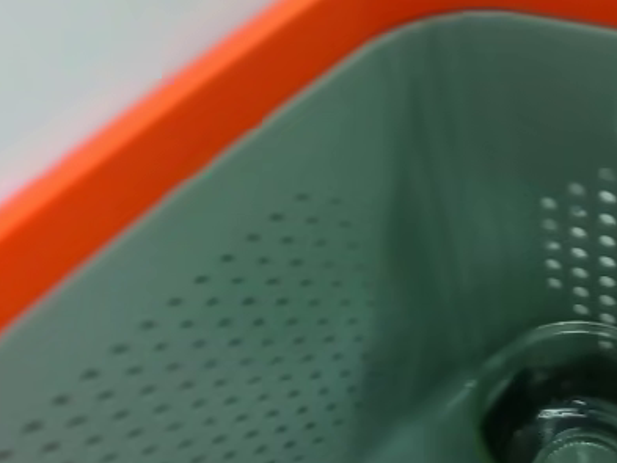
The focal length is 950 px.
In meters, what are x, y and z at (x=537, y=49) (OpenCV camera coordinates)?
(0.065, -0.052, 0.272)

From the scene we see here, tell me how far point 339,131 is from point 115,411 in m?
0.104

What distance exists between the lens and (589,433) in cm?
34.8

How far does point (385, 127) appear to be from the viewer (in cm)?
29.5

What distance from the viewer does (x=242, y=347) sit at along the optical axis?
0.299 m

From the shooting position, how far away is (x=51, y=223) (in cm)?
23.3

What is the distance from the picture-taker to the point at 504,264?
34.3 centimetres

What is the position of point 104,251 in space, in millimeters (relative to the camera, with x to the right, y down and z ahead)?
(-52, 5, 247)

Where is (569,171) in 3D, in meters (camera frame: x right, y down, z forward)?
(0.082, -0.019, 0.299)

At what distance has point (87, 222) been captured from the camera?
0.240 meters

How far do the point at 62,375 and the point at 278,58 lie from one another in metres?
0.102

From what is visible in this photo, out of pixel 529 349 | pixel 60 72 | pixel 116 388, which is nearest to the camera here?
pixel 60 72

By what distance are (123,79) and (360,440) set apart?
0.183m

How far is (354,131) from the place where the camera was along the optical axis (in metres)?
0.289

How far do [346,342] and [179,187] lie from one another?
0.104 meters

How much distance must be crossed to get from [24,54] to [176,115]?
0.040 metres

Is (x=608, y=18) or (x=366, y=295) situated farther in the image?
(x=366, y=295)

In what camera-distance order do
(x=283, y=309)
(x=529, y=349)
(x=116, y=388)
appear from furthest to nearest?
1. (x=529, y=349)
2. (x=283, y=309)
3. (x=116, y=388)

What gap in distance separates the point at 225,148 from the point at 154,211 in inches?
1.02

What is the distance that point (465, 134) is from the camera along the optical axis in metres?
0.303

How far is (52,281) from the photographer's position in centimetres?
24.0
